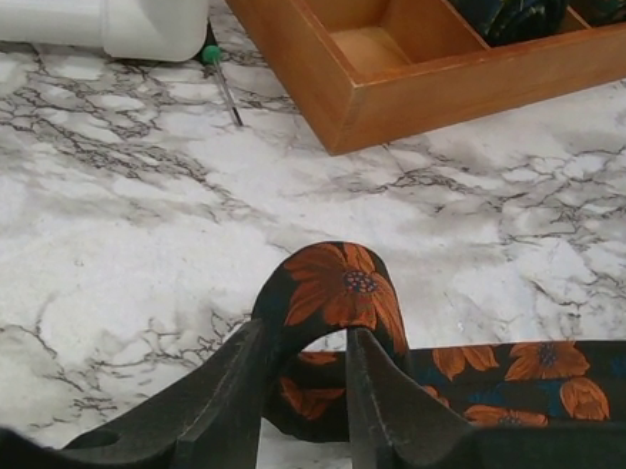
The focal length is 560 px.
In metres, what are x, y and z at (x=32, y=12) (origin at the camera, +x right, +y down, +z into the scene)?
(-0.133, -0.105, 0.273)

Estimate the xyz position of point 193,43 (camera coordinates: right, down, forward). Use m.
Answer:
(-0.061, -0.097, 0.292)

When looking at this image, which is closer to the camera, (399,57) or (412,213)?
(412,213)

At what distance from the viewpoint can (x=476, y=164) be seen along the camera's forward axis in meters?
0.32

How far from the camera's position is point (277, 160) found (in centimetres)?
28.5

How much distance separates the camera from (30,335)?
21.0cm

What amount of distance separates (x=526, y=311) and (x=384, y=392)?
7.63 inches

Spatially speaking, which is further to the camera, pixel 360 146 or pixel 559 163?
pixel 559 163

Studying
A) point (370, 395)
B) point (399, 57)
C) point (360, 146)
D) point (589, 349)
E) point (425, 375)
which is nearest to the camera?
point (370, 395)

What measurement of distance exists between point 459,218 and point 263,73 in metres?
0.14

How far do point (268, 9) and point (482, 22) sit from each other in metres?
0.11

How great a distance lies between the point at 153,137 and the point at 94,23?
0.06 metres

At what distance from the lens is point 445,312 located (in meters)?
0.25

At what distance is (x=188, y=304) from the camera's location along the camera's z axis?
0.756 feet

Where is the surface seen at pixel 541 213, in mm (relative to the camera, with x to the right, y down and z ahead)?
(126, -12, 304)

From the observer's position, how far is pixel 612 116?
1.217 ft

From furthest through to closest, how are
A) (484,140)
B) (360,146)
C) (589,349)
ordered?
1. (484,140)
2. (360,146)
3. (589,349)

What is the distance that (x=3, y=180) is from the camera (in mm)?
246

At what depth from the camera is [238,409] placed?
0.10 m

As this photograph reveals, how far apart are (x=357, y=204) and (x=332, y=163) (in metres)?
0.03

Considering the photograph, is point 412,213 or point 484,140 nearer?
point 412,213

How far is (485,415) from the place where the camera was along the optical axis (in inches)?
8.68

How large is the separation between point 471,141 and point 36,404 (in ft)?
0.84
